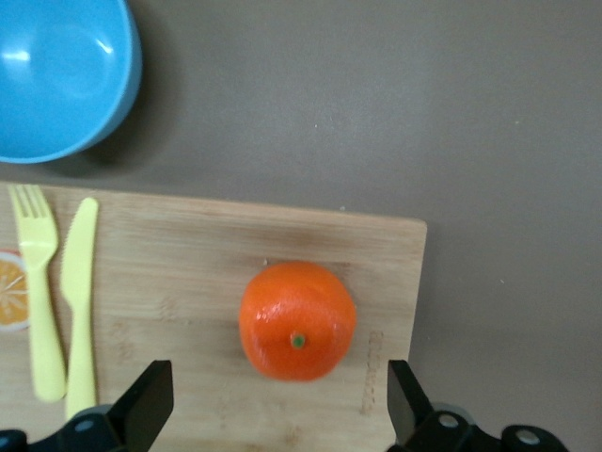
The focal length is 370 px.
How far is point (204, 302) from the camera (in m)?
0.26
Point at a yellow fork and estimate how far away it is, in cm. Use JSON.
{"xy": [36, 282], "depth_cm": 25.3}
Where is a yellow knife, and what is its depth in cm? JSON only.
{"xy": [81, 293], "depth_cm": 25.8}
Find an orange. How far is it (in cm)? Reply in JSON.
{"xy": [298, 321], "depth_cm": 20.9}
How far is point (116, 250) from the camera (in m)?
0.26
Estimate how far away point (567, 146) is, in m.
0.26
